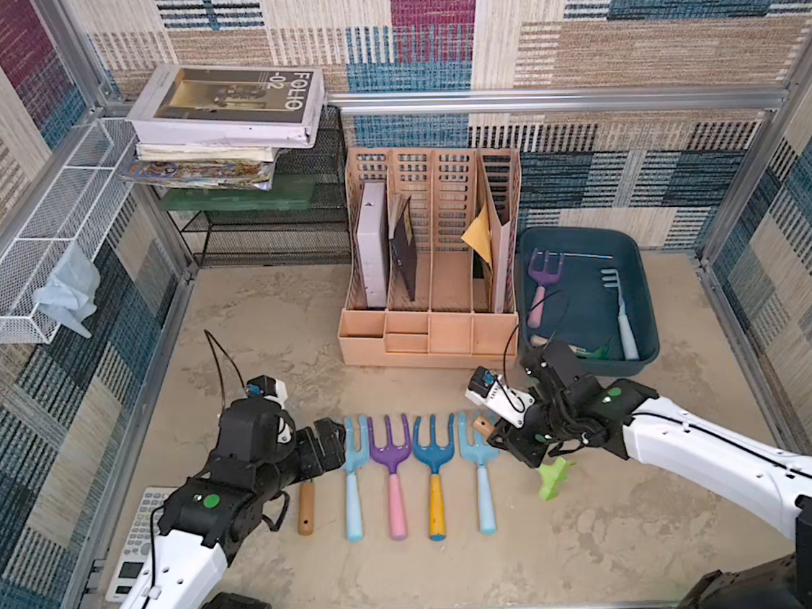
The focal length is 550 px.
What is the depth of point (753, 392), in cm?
102.6
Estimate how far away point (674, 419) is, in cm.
56.3
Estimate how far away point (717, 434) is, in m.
0.53
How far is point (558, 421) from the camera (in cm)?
70.0
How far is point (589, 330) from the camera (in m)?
1.10
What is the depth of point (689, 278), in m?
1.22
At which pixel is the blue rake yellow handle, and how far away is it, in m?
(434, 456), 0.936 m
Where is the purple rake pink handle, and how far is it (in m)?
(393, 456), 0.933 m
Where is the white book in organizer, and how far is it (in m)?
(372, 231), 0.986 m
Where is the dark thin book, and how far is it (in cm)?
(403, 238), 113.0 cm
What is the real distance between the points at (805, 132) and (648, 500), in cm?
69.2
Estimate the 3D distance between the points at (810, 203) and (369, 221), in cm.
77.1
